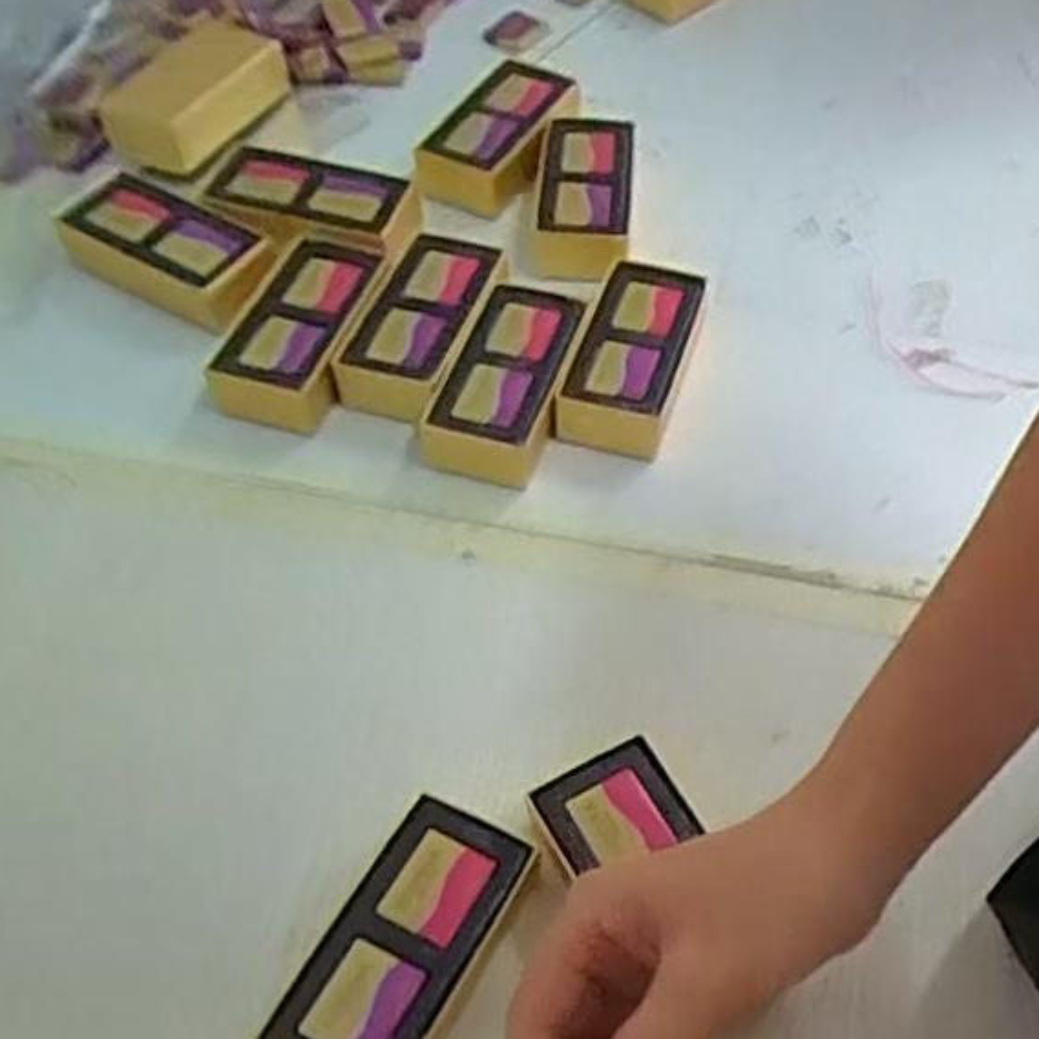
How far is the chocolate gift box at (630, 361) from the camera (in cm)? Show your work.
Edges: (656, 266), (597, 451)
Real size: about 10.5 cm
Size in the image = sqrt((656 - 597)^2 + (451 - 266)^2) = 194 px
Focal length: about 1100 px
Depth = focal length * real size / size in the image = 1100 * 10.5 / 194 = 59.5 cm
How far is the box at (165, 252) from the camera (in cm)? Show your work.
Edges: (71, 203), (253, 292)
Real size: about 11.5 cm
Size in the image = sqrt((253 - 71)^2 + (292 - 203)^2) = 203 px
Depth = focal length * real size / size in the image = 1100 * 11.5 / 203 = 62.3 cm
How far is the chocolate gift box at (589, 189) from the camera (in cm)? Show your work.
Edges: (587, 117), (575, 282)
Real size: about 9.9 cm
Size in the image = sqrt((587 - 575)^2 + (282 - 117)^2) = 165 px
Depth = focal length * real size / size in the image = 1100 * 9.9 / 165 = 66.0 cm
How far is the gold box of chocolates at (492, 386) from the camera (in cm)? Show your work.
Edges: (528, 287), (471, 480)
Real size: about 10.6 cm
Size in the image = sqrt((528 - 471)^2 + (480 - 287)^2) = 201 px
Depth = focal length * real size / size in the image = 1100 * 10.6 / 201 = 58.0 cm
